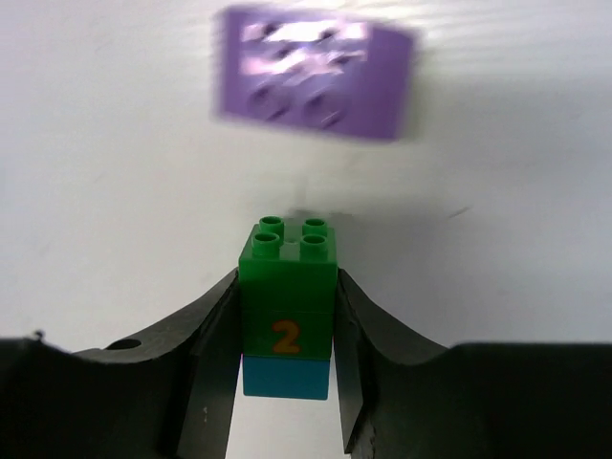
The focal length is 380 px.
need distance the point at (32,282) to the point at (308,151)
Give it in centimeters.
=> about 17.4 cm
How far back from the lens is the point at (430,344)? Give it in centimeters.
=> about 7.7 cm
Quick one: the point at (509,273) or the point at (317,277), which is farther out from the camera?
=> the point at (509,273)
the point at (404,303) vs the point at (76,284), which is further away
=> the point at (76,284)
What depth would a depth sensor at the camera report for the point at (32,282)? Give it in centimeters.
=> about 20.6 cm
